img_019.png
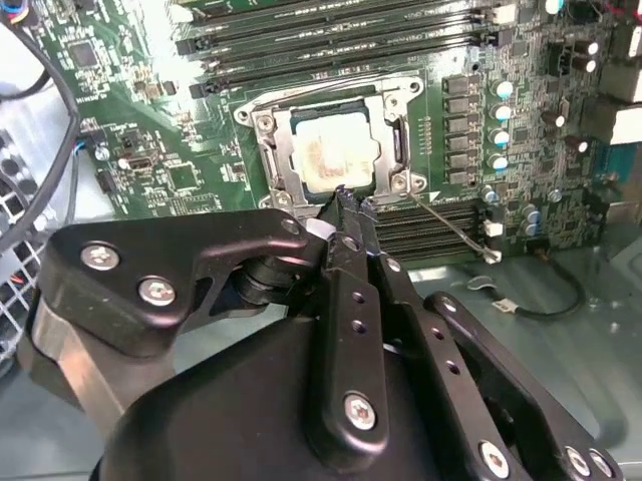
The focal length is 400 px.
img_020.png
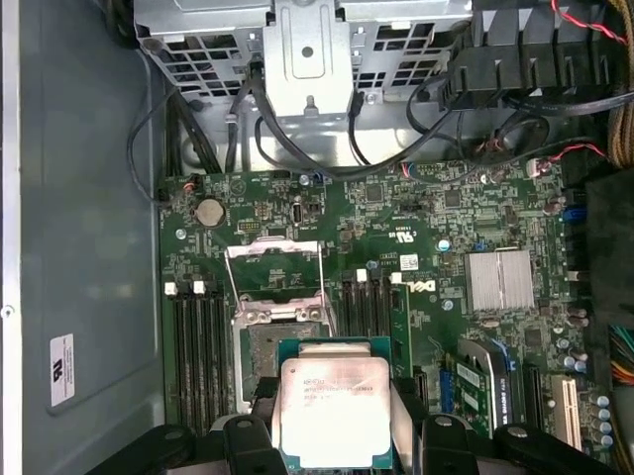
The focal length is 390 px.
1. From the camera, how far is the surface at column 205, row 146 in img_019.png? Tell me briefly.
About 229mm from the camera.
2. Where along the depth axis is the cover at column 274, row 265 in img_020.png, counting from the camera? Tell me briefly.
Approximately 292mm.
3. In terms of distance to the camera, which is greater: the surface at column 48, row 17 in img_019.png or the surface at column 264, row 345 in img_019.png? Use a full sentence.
The surface at column 48, row 17 in img_019.png, it's more distant.
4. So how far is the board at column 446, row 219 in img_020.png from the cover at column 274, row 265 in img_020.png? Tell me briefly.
Estimated: 132mm.
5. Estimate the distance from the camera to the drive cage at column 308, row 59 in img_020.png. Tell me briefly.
Close to 217mm.
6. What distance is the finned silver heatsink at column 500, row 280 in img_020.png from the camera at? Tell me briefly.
Close to 280mm.
